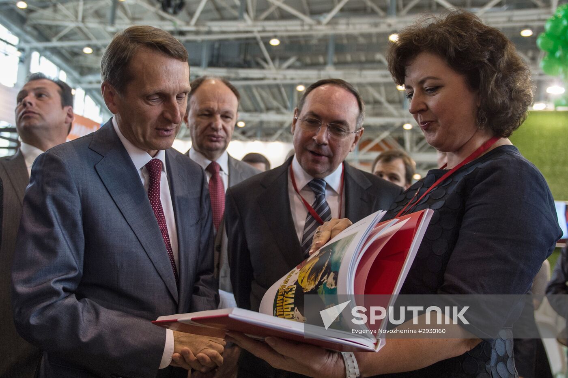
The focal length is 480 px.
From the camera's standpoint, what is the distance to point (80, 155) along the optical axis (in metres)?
1.64

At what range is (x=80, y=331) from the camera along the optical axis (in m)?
1.44

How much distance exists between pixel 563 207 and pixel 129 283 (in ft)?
11.4

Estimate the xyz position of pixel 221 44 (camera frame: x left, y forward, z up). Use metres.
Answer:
(1.75, 13.47, 4.04)

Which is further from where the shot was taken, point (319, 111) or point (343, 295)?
point (319, 111)

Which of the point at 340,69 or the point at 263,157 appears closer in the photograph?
the point at 263,157

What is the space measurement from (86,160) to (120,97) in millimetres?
278

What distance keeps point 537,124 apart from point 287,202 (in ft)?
8.76

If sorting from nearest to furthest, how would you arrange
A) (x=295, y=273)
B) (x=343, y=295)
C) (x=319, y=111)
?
(x=343, y=295)
(x=295, y=273)
(x=319, y=111)

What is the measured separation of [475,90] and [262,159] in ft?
13.3

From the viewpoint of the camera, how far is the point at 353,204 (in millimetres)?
2256

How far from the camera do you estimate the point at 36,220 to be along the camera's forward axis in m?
1.51

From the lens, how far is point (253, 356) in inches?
75.2

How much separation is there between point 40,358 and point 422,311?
190cm

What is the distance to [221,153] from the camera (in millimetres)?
3373

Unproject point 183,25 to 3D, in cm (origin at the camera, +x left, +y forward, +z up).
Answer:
(246, 1181, 400)

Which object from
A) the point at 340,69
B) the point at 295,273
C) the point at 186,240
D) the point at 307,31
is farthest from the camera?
the point at 340,69

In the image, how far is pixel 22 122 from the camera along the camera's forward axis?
121 inches

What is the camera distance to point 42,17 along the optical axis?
1345 centimetres

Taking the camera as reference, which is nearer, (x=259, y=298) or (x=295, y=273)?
(x=295, y=273)

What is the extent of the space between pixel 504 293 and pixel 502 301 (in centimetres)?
2

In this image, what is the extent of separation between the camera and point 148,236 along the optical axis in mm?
1685

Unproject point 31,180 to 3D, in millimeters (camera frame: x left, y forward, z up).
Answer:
(825, 1582, 29)
